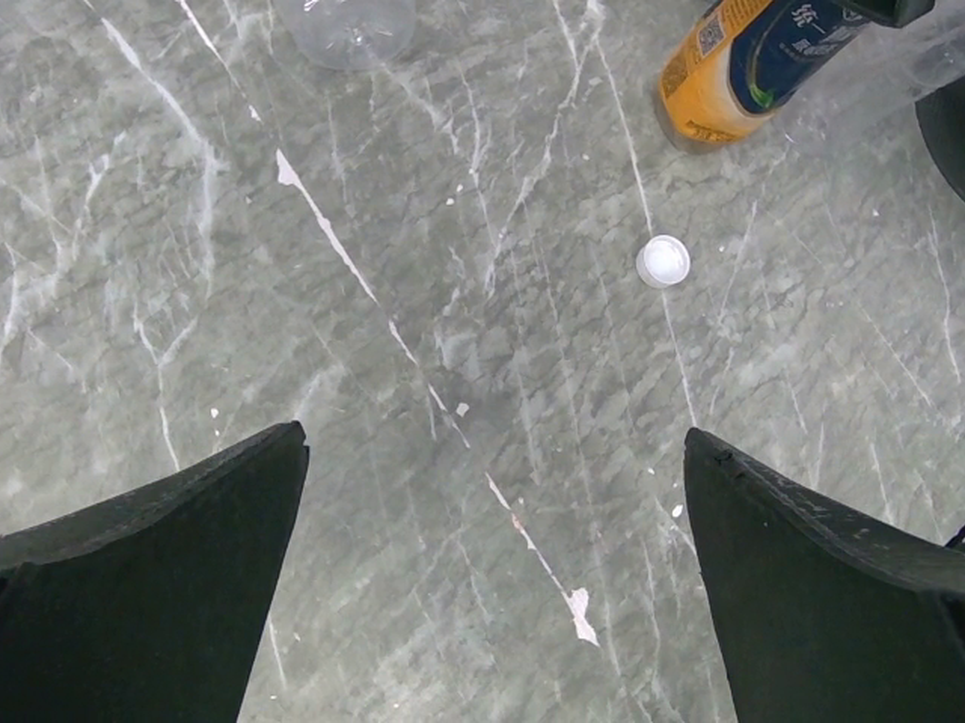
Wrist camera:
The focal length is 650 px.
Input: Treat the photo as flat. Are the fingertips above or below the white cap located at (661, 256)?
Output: Below.
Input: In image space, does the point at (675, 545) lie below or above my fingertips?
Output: Below.
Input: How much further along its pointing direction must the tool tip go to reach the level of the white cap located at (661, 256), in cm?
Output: Roughly 23 cm.
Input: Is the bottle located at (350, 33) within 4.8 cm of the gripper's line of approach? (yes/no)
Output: No.
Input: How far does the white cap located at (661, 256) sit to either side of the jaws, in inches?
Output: Right 4 in.
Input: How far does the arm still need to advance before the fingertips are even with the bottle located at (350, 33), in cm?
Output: Roughly 31 cm.
